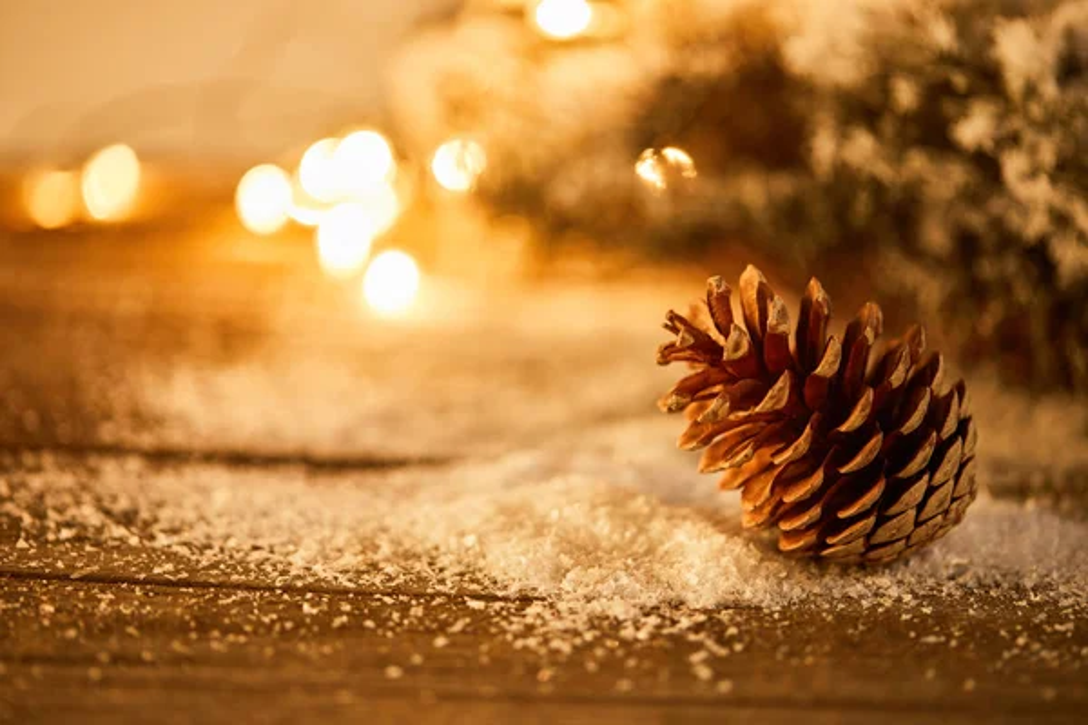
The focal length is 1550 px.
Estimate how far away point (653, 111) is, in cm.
37.8
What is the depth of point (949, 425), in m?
0.285
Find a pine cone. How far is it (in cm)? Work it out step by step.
Position in the image: (822, 423)
Edge pixels: (670, 318), (960, 517)
Apparent size = √((960 − 670)² + (517 − 318)²) = 352 px
Real size ≈ 6.5 cm
Depth = focal length × real size ÷ apparent size = 1550 × 6.5 ÷ 352 = 28.6 cm
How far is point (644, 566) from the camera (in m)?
0.287
